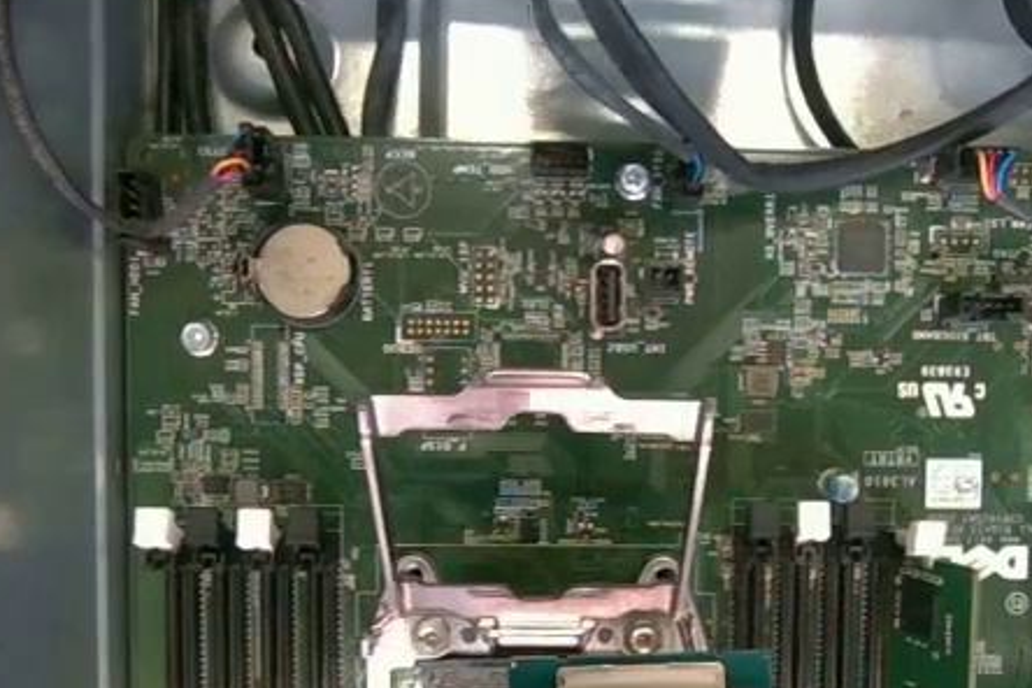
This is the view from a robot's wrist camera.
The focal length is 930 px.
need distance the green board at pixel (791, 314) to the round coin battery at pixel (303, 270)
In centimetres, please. Looks like 10.7 centimetres.
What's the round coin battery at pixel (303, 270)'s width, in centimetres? I'd put it at 2.3 centimetres.
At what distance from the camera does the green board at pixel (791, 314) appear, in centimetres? Looks like 20.7 centimetres.
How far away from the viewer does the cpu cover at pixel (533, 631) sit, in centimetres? The camera is 19.7 centimetres from the cpu cover at pixel (533, 631).
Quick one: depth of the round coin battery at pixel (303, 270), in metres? Maybe 0.195 metres.
